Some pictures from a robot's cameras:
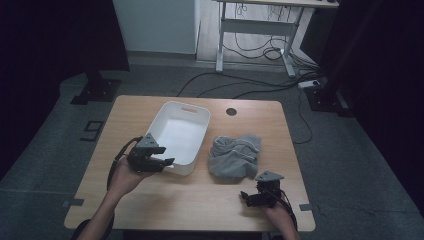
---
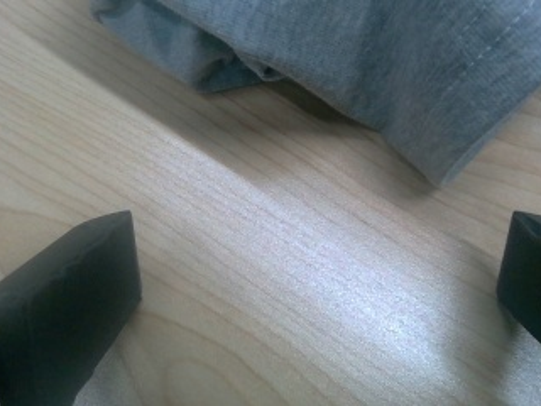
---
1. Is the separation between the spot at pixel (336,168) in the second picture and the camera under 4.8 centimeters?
Nope.
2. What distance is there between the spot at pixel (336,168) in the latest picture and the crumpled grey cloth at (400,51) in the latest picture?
3.7 centimeters.
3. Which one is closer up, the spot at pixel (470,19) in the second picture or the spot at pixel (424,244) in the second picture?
The spot at pixel (470,19) in the second picture.
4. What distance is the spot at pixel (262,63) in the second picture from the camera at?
9.6 centimeters.
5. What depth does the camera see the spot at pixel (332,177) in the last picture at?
11.1 centimeters.
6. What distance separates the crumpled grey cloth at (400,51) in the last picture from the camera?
9.3 centimeters.
